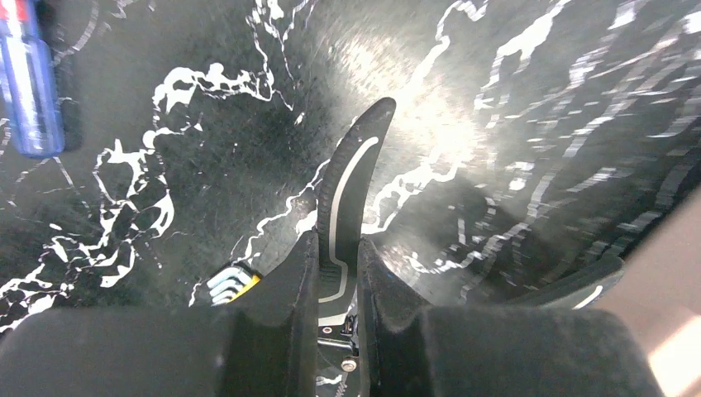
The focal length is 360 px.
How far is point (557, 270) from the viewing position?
245 mm

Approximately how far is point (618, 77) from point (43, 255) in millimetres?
360

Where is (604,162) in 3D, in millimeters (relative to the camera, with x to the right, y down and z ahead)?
(163, -25, 221)

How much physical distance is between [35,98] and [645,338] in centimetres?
33.9

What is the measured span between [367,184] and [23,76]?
0.178 m

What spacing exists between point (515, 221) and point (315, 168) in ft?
0.437

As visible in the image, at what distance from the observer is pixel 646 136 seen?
8.56 inches

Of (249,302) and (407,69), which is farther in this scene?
(407,69)

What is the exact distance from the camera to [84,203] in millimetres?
208

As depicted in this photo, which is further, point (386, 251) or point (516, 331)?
point (386, 251)

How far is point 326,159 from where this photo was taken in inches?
8.23

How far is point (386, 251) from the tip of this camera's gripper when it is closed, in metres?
0.088

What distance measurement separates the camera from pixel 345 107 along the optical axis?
0.200m

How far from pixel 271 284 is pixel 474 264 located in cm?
18.2

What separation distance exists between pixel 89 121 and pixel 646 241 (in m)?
0.337

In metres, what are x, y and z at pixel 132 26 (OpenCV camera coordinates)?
(-0.108, -0.089, 0.180)

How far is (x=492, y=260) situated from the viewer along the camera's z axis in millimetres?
239

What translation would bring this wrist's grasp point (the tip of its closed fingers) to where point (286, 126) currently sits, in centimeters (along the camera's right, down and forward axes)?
(-3.0, -6.0, 5.2)

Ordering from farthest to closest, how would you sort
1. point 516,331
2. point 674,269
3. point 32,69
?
point 674,269 → point 32,69 → point 516,331

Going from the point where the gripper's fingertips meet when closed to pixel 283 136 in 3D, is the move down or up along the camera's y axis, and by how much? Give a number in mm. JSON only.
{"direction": "up", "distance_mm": 55}

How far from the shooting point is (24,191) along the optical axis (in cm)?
20.4

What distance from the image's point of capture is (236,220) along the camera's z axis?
21.8 centimetres

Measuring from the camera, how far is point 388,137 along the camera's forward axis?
20.7 cm

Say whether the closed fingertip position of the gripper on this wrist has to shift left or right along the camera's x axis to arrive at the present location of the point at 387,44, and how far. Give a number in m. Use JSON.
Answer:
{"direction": "right", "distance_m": 0.026}

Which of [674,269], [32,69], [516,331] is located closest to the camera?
[516,331]

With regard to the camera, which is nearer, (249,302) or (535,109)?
(249,302)

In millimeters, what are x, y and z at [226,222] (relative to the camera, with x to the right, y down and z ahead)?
(-72, 13, 218)
